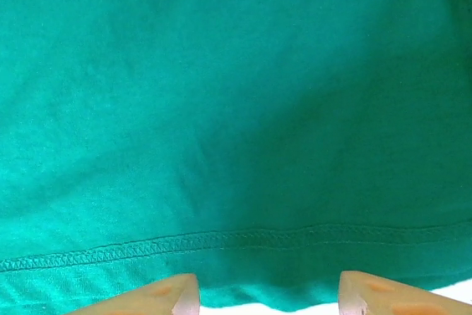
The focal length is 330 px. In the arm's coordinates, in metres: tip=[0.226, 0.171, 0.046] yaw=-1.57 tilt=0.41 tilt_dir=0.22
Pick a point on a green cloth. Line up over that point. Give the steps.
Green cloth: at (278, 115)
Going straight down, the gripper lands at: (275, 256)
Gap right in the image ~ 0.002 m
Gap up in the image ~ 0.052 m
Image right, in the arm's axes = (cos(yaw), sin(yaw)) = (cos(-1.57), sin(-1.57)) = (0.001, -1.000)
Image up, in the arm's axes = (-sin(yaw), cos(yaw)) = (1.000, 0.001)
Move = gap right * image right + gap up * image up = 0.002 * (0.001, -1.000) + 0.052 * (1.000, 0.001) = (0.052, -0.002) m
Target = tip + move = (0.226, 0.171) + (0.052, -0.002) = (0.278, 0.169) m
Length of the move = sqrt(0.052**2 + (-0.002)**2) = 0.052 m
Lined up already (within 0.02 m)? 0.052 >= 0.02, so no
